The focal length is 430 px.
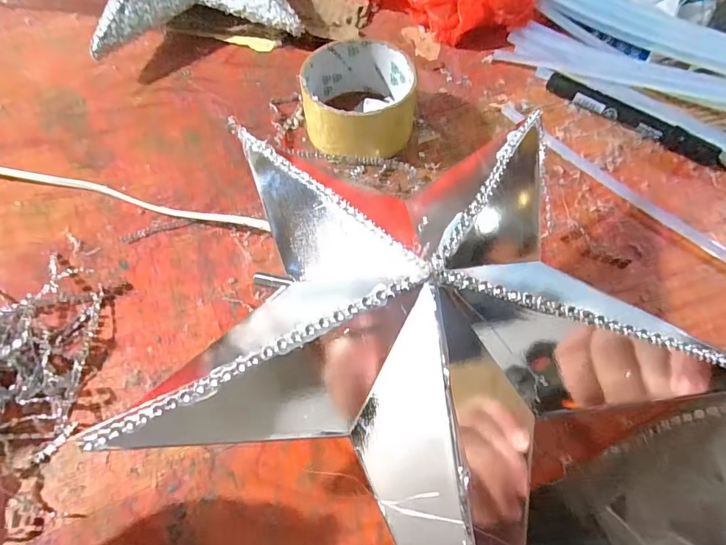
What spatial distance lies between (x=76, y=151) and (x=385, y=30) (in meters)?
0.282

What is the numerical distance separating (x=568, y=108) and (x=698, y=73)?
0.370 feet

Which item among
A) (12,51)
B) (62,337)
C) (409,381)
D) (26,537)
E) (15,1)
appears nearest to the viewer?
(409,381)

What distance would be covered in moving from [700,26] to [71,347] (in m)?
0.513

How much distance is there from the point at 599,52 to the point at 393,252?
1.123 feet

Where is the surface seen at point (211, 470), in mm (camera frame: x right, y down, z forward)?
(-77, 100, 220)

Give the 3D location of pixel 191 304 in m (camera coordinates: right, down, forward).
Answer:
(-0.105, 0.020, 0.265)

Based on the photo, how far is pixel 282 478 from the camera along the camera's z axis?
8.63 inches

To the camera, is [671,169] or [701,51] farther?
[701,51]

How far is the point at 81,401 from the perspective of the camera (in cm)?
23.6

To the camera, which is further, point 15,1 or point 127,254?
point 15,1

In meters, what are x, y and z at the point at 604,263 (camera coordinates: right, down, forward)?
(0.156, -0.006, 0.279)

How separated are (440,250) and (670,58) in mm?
346

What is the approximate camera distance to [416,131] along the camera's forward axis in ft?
1.103

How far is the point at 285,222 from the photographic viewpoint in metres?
0.203

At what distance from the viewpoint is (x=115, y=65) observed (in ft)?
1.241

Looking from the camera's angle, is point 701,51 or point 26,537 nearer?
point 26,537

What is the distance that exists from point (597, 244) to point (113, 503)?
31.5 cm

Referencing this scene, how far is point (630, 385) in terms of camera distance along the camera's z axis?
0.687 feet

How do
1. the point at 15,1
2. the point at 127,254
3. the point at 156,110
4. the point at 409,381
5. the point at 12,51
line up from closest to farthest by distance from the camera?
the point at 409,381, the point at 127,254, the point at 156,110, the point at 12,51, the point at 15,1

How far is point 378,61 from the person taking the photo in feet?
1.080

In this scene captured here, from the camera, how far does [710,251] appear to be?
0.282 meters

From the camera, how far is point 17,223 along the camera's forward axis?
0.297 m
